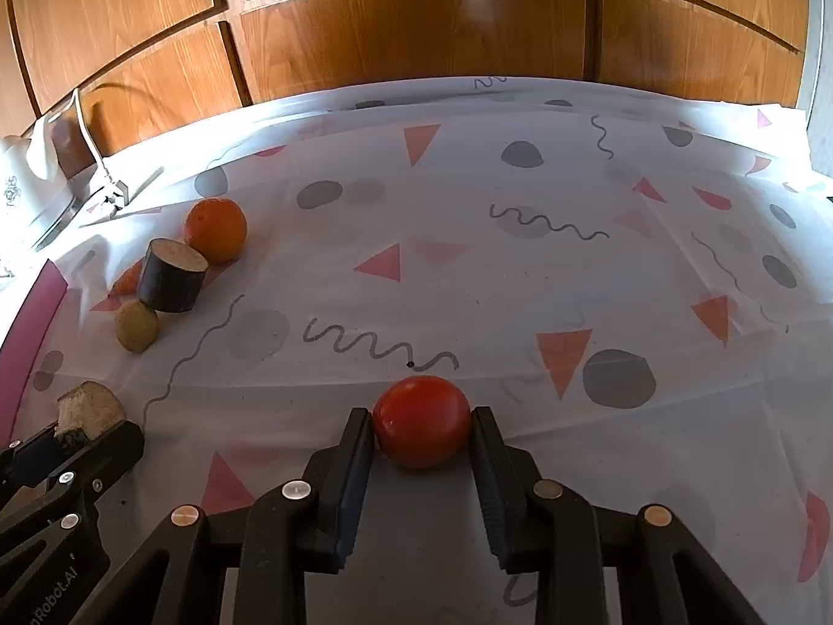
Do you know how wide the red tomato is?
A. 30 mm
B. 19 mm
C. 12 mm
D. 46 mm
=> A. 30 mm
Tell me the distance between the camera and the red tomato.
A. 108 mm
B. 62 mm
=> A. 108 mm
